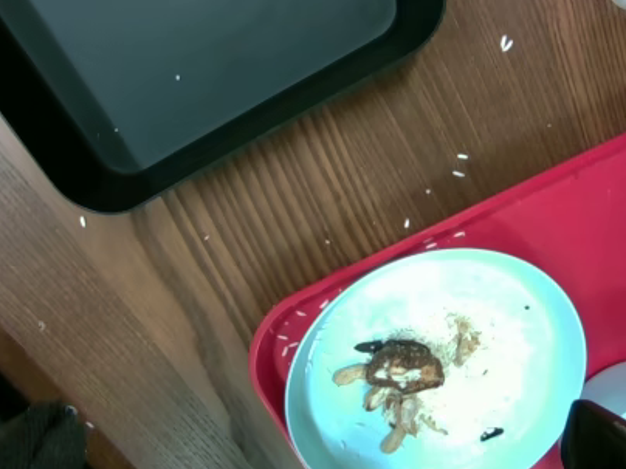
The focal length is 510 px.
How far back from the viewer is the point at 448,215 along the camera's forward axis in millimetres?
286

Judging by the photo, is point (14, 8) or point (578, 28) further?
point (578, 28)

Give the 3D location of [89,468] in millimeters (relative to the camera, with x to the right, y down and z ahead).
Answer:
(-132, 138, 293)

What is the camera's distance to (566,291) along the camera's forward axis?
1.008 feet

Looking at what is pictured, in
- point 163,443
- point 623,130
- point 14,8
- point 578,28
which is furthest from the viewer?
point 163,443

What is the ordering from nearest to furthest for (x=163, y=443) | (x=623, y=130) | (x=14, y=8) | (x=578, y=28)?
(x=14, y=8) → (x=578, y=28) → (x=623, y=130) → (x=163, y=443)

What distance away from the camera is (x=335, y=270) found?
28.9 centimetres

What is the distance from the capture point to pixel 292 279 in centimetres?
28.7

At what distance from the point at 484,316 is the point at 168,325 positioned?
0.18m

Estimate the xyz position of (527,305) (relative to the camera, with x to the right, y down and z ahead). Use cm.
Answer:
(13.1, 4.3, 30.1)

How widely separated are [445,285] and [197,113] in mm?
166

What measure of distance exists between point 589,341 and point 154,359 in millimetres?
275

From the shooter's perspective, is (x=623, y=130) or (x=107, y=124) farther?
(x=623, y=130)

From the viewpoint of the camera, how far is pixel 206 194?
0.880 feet

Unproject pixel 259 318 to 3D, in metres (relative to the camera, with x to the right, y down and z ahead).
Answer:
(-0.031, 0.049, 0.293)

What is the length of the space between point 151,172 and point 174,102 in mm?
36

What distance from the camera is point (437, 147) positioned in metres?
0.27

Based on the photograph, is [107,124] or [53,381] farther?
[53,381]

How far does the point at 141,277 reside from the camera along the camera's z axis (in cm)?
27.9

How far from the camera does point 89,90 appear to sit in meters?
0.25

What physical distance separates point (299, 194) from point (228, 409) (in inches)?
5.61

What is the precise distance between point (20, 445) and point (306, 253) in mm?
212

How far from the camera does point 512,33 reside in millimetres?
259
